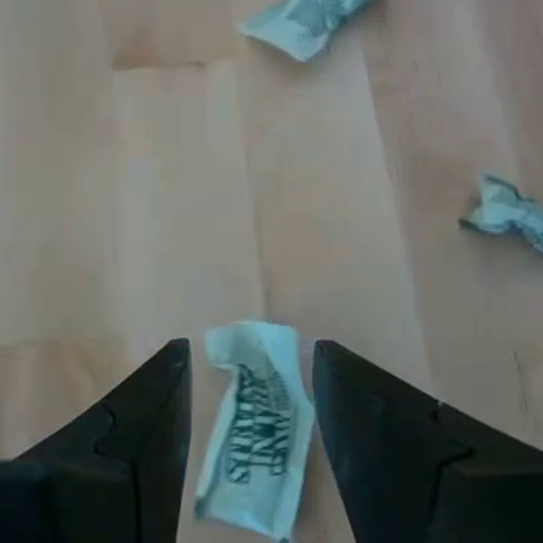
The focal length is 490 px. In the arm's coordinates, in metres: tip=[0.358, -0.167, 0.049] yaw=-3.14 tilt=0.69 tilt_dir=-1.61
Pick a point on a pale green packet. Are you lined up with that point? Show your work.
Pale green packet: pixel (254, 465)
Spot straight below the gripper: (241, 379)
Error right in the image ~ 0.003 m
Error up in the image ~ -0.023 m
Image right, in the arm's axes = (cos(yaw), sin(yaw)) = (cos(-3.14), sin(-3.14)) = (-1.000, -0.002)
Image up, in the arm's axes = (-sin(yaw), cos(yaw)) = (0.002, -1.000)
Move = error right * image right + error up * image up = 0.003 * (-1.000, -0.002) + (-0.023) * (0.002, -1.000) = (-0.003, 0.023) m
Target = tip + move = (0.358, -0.167) + (-0.003, 0.023) = (0.355, -0.144) m
Distance to move = sqrt((-0.003)**2 + 0.023**2) = 0.023 m
Lined up (within 0.02 m)? 0.023 >= 0.02, so no
